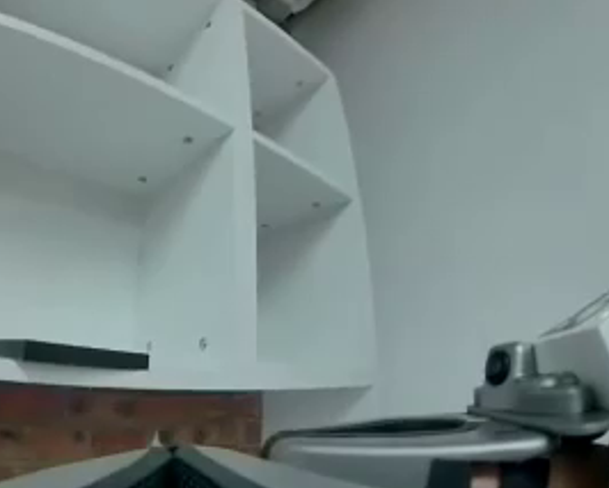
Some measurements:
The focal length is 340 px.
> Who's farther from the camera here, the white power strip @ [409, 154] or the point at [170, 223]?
Not found
> Where in the image do you see a dark strip, and how far from the camera (in cm)?
[58, 353], 18.9 cm
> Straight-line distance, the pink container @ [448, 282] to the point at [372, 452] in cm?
Not in frame
